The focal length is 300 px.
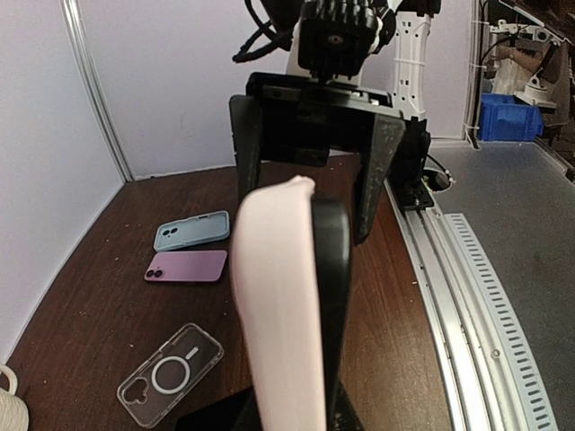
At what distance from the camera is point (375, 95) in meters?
0.20

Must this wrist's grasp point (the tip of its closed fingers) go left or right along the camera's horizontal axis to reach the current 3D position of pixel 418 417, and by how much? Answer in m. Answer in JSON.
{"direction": "right", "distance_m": 0.129}

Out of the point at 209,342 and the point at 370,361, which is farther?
the point at 209,342

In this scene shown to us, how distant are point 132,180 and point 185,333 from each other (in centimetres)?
65.6

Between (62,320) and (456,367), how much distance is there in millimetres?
621

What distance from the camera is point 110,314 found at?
421 millimetres

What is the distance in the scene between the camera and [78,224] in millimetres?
629

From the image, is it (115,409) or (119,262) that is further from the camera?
(119,262)

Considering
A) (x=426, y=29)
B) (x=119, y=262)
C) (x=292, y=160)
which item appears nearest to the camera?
(x=292, y=160)

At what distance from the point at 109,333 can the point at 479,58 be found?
96.4 centimetres

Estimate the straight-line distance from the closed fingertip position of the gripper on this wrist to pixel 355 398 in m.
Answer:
0.25

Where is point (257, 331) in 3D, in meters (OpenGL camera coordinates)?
(-0.006, -0.017, -0.046)

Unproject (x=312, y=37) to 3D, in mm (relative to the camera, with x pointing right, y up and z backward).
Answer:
(8, 92, -129)

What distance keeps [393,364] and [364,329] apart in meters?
0.06

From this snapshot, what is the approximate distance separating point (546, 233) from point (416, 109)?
0.33 meters

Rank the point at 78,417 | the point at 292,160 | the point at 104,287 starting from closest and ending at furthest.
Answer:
the point at 292,160 < the point at 78,417 < the point at 104,287

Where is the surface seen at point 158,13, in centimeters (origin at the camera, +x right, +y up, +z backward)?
(-33.6, 51.7, -56.6)

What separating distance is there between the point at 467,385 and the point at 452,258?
0.677 ft

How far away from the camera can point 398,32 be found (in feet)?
1.37

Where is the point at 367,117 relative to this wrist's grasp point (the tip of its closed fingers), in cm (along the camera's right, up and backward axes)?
(4.6, 12.3, -9.3)

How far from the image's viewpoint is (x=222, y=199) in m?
0.64

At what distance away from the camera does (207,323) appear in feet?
1.30

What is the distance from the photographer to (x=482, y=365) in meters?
0.29

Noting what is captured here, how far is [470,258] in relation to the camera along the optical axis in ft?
1.37

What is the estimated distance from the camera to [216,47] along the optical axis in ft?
2.05

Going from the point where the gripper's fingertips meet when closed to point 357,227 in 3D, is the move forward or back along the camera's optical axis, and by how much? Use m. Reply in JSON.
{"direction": "forward", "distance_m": 0.079}

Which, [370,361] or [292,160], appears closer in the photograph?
[292,160]
